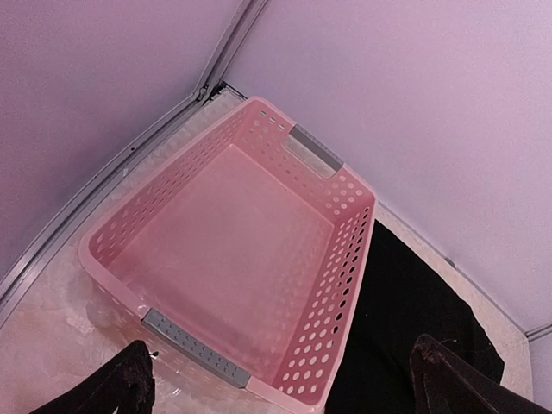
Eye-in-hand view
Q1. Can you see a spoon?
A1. nope

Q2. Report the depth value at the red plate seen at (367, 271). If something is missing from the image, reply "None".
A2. None

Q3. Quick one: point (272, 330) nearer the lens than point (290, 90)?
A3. yep

